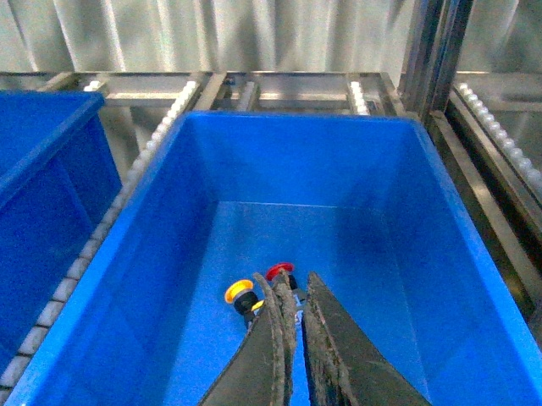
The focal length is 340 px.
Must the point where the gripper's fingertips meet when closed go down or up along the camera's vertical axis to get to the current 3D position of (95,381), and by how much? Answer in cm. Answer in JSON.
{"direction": "down", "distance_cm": 12.1}

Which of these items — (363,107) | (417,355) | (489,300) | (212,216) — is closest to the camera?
(489,300)

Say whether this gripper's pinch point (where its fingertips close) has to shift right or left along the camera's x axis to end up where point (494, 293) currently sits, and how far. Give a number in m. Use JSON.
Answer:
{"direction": "right", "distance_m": 0.167}

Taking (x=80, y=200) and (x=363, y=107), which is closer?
(x=80, y=200)

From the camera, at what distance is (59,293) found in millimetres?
455

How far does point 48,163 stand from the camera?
428mm

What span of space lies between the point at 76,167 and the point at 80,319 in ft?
1.02

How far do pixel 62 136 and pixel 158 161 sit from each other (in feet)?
0.46

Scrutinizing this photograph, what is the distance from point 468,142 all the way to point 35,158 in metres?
0.83

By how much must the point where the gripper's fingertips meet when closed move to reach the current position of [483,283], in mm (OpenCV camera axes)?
(164, 40, 170)

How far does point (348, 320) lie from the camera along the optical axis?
78 mm

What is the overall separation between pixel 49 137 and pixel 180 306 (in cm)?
27.6

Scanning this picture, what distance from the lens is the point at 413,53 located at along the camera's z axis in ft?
2.80

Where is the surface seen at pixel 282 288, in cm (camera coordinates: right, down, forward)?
(0.3, 2.2, 8.9)

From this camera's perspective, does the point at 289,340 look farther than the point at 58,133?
No

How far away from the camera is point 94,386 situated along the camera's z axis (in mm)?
272

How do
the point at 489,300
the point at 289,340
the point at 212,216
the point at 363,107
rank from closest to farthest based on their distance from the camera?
the point at 289,340, the point at 489,300, the point at 212,216, the point at 363,107

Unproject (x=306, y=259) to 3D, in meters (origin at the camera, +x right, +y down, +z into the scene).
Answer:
(0.053, 0.077, 0.498)

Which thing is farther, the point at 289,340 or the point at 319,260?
the point at 319,260

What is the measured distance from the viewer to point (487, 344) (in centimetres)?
26.1

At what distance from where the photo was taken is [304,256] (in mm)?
502

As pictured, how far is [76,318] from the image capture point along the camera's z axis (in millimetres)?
250

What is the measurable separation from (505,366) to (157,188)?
1.199ft

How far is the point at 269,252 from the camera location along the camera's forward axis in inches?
20.03

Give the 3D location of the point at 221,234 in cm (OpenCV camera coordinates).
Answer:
(-7.9, 4.4, 53.7)

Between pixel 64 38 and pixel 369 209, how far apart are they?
976 mm

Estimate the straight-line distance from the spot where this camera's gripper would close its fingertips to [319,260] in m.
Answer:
0.41
